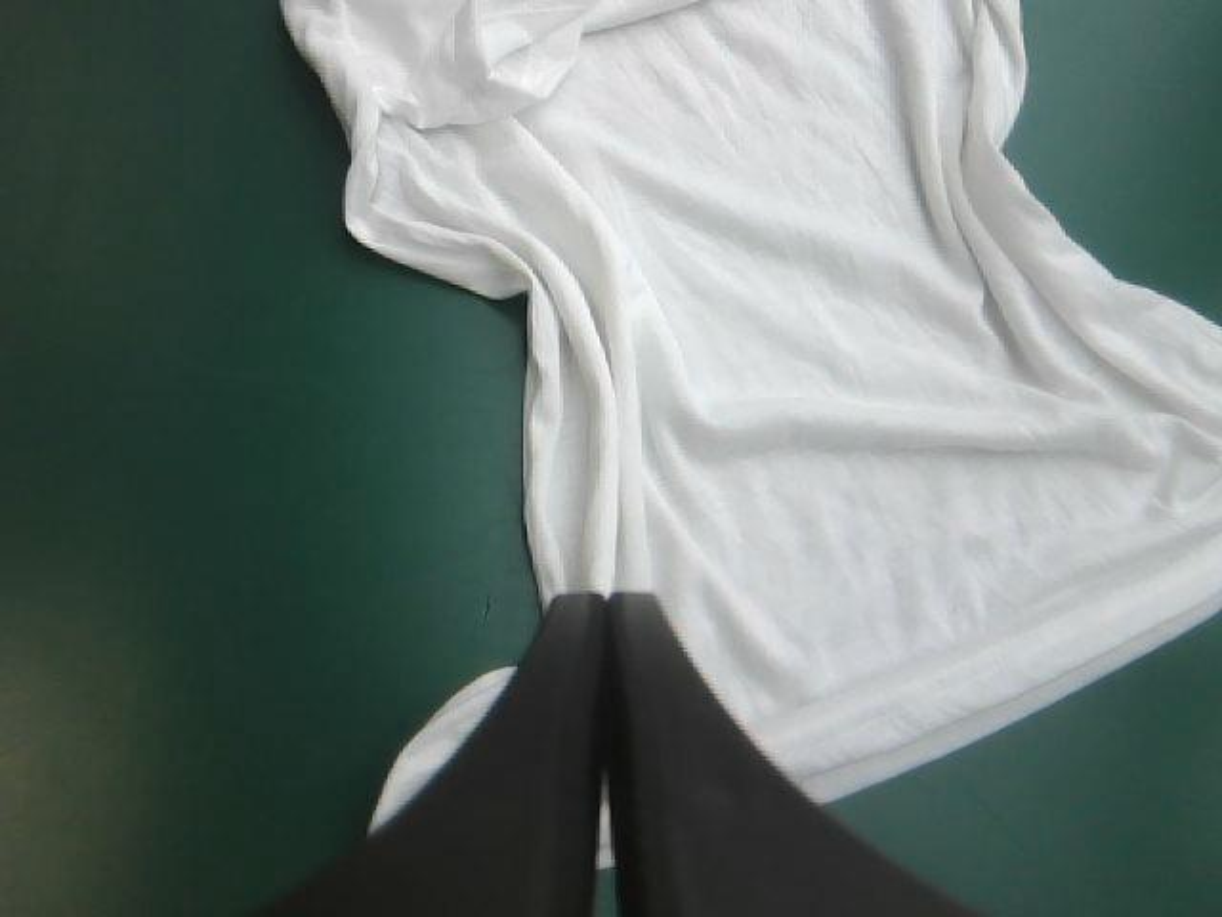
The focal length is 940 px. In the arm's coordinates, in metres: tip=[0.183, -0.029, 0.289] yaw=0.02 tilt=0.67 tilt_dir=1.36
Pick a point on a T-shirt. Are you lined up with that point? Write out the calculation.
T-shirt: pixel (821, 383)
Where the gripper would land if lowered straight down: (498, 683)
Gap right in the picture ≈ 0.131 m
Gap up in the picture ≈ 0.115 m
Picture right, in the arm's axes = (cos(yaw), sin(yaw)) = (cos(0.02), sin(0.02)) = (1.000, 0.020)
Picture up, in the arm's axes = (-sin(yaw), cos(yaw)) = (-0.020, 1.000)
Move = gap right × picture right + gap up × picture up = 0.131 × (1.000, 0.020) + 0.115 × (-0.020, 1.000) = (0.129, 0.118) m
Goal = tip + move = (0.183, -0.029) + (0.129, 0.118) = (0.312, 0.089) m
Distance to move = √(0.129² + 0.118²) = 0.175 m
Lined up (within 0.02 m)? 0.175 ≥ 0.02, so no
